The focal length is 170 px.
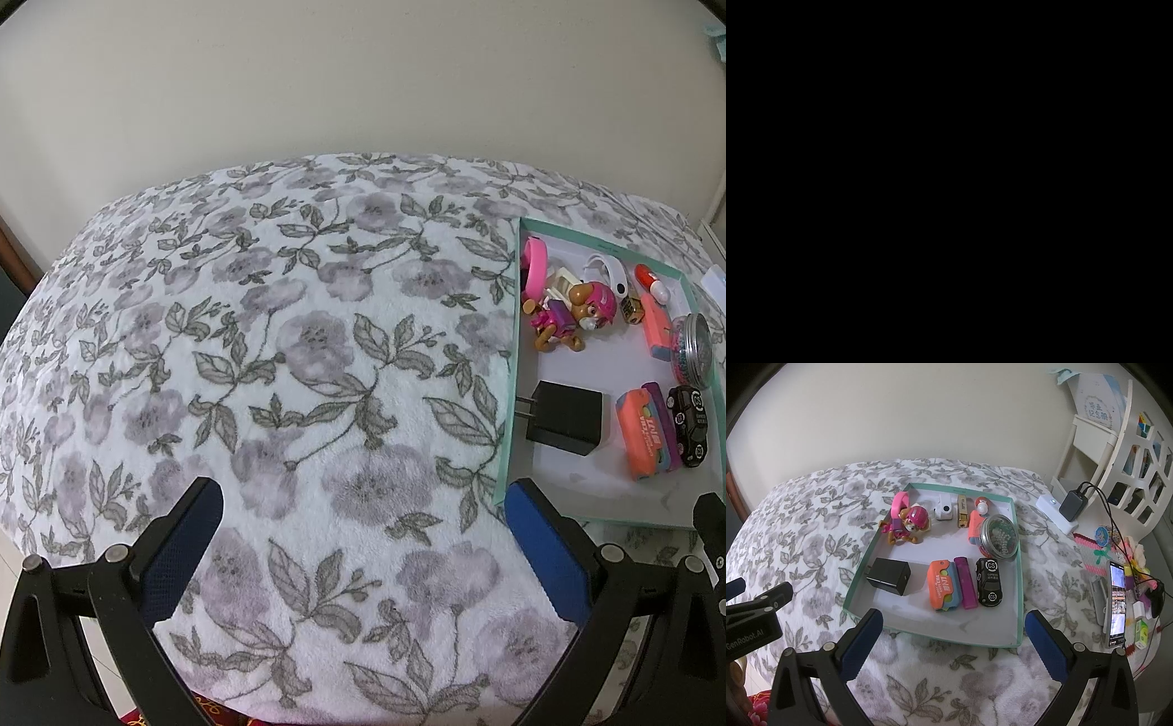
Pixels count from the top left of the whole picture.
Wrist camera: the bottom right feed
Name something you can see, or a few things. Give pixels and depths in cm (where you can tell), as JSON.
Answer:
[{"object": "plugged charger", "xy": [1065, 512], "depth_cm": 32.0}, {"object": "round tin", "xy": [999, 536], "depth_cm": 25.7}, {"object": "orange case", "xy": [942, 585], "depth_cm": 22.3}, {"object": "shallow teal-rimmed tray", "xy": [1018, 594], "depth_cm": 22.9}, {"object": "black toy car", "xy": [988, 582], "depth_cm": 22.6}, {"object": "lit phone", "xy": [1115, 603]}]

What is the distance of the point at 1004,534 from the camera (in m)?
0.26

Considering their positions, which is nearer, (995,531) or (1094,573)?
(995,531)

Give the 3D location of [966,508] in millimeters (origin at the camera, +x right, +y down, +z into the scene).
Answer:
(28, -98, 318)

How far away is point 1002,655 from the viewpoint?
0.19 m

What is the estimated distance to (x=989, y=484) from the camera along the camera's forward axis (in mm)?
413

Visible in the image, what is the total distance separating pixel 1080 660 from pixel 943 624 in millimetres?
183

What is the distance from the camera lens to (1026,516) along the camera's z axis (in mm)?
354

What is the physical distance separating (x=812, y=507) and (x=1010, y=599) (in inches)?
20.81

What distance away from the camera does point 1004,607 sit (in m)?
0.23

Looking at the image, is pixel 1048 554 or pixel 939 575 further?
pixel 1048 554

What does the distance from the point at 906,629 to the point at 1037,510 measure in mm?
378

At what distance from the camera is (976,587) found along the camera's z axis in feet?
0.81

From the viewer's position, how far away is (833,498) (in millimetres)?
365

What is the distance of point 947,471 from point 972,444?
0.483 feet

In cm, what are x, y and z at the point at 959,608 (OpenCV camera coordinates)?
(0.9, 6.6, 22.9)

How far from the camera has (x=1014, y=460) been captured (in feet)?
1.62
